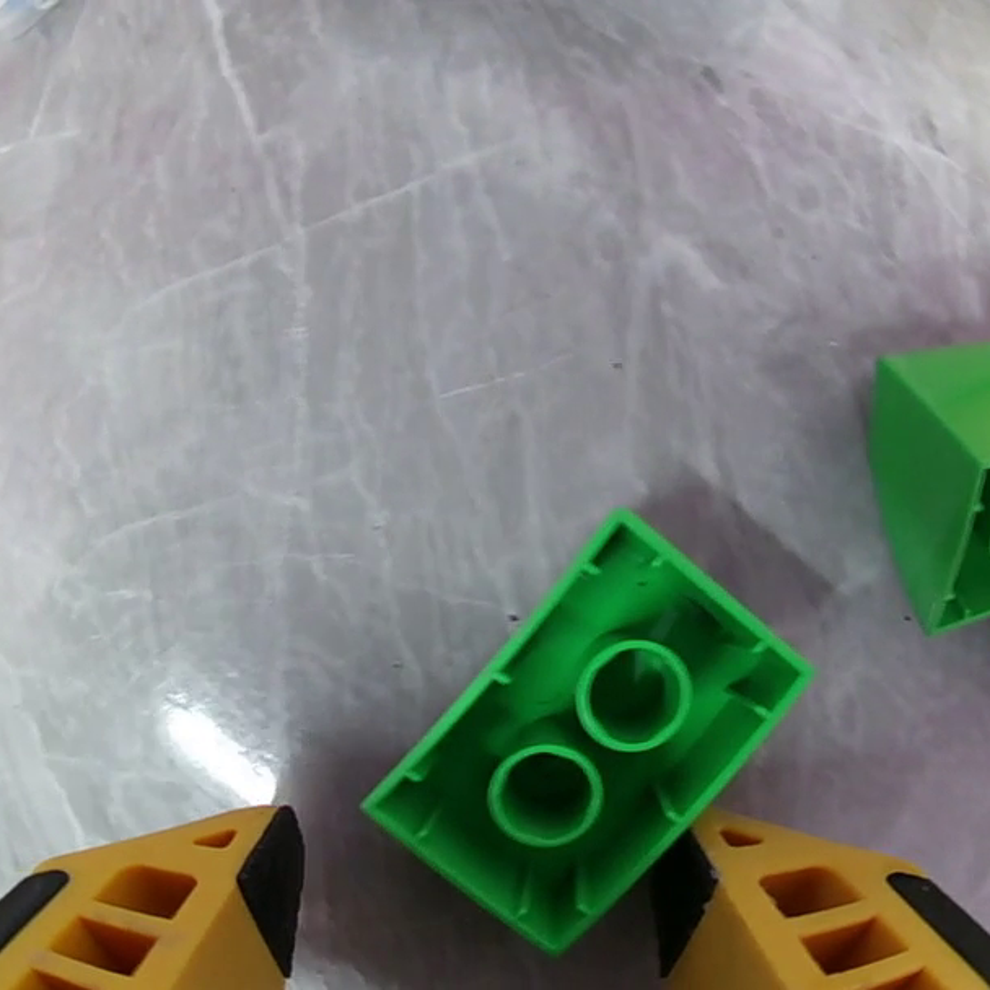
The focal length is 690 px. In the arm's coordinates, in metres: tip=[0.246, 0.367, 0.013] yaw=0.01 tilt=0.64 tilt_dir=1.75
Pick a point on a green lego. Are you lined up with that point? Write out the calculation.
Green lego: at (984, 442)
Spot straight below the gripper: (485, 840)
Error right in the image ≈ 0.066 m
Error up in the image ≈ 0.051 m
Image right, in the arm's axes = (cos(yaw), sin(yaw)) = (cos(0.01), sin(0.01)) = (1.000, 0.010)
Image up, in the arm's axes = (-sin(yaw), cos(yaw)) = (-0.010, 1.000)
Move = error right × image right + error up × image up = 0.066 × (1.000, 0.010) + 0.051 × (-0.010, 1.000) = (0.065, 0.052) m
Target = tip + move = (0.246, 0.367) + (0.065, 0.052) = (0.311, 0.419) m
Length of the move = √(0.065² + 0.052²) = 0.083 m
Lined up (within 0.02 m)? 0.083 ≥ 0.02, so no
